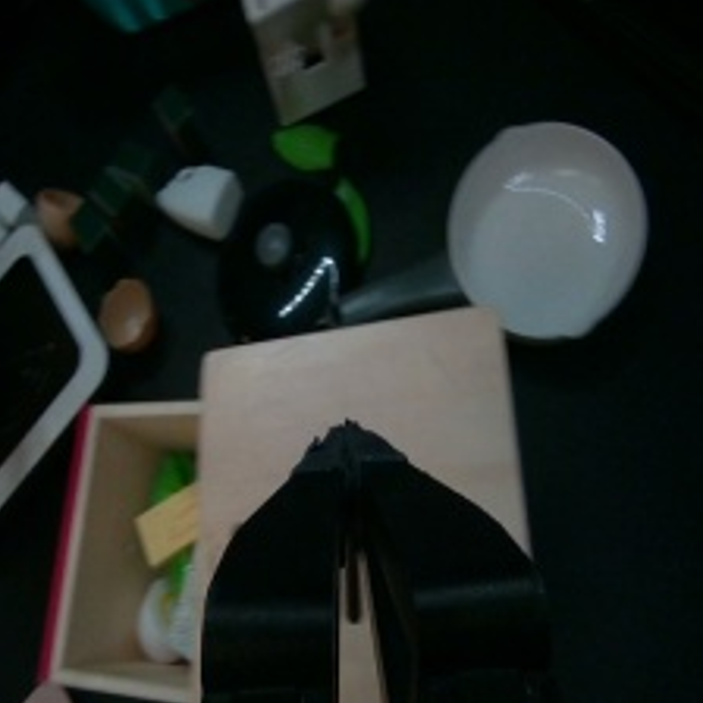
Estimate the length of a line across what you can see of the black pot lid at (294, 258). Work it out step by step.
True size ≈ 10.5 cm
Edge pixels: (224, 258), (356, 258)
Size in pixels = 356 - 224 = 132 px
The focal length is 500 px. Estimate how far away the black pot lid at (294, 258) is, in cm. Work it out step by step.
Depth = focal length × true size / size in pixels = 500 × 10.5 / 132 = 39.8 cm
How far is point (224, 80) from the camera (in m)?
0.47
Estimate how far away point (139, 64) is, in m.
0.51
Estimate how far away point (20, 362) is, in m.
0.38
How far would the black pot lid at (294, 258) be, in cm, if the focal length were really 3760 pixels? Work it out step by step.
Depth = focal length × true size / size in pixels = 3760 × 10.5 / 132 = 299.1 cm
